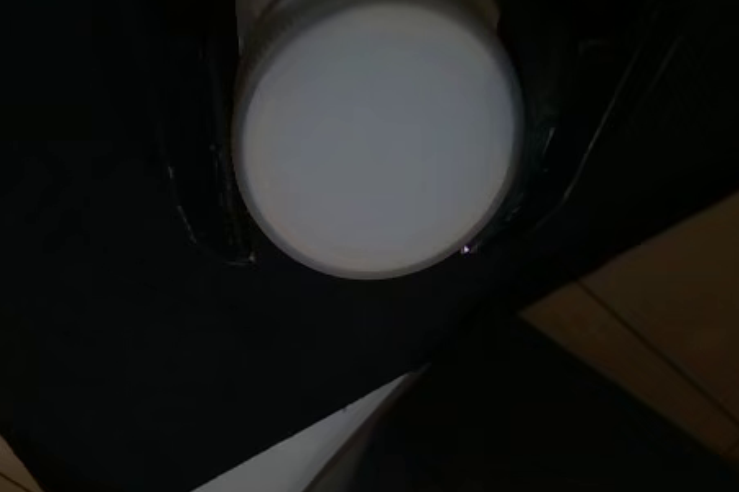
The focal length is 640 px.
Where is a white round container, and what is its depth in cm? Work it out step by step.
Pixel: (376, 138)
Opposite edges: (234, 105), (522, 105)
Apparent size = 522 - 234 = 288 px
Real size ≈ 3.1 cm
Distance = focal length · real size / apparent size = 640 · 3.1 / 288 = 6.9 cm
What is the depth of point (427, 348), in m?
0.733
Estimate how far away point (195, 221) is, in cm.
8.4
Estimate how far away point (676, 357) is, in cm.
78.4
